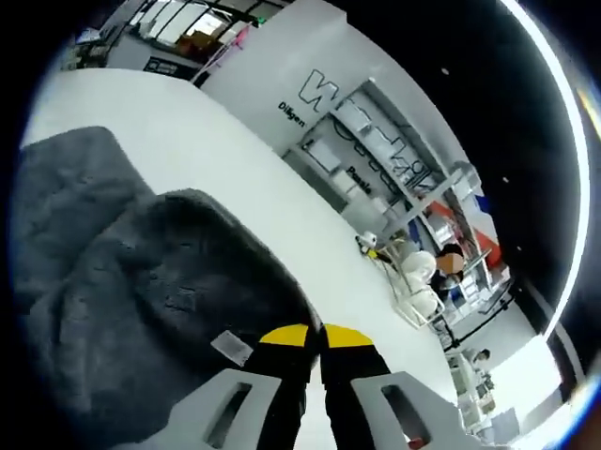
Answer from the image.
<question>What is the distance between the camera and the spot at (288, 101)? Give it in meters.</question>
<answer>2.239 m.</answer>
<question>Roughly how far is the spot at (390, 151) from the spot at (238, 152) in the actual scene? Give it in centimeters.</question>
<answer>216.3 cm.</answer>
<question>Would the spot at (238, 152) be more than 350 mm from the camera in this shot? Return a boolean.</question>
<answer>True</answer>
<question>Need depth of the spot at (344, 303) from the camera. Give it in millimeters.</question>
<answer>472 mm.</answer>
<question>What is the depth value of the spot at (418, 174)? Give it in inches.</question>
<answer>102.8 in.</answer>
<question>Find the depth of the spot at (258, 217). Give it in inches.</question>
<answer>17.4 in.</answer>
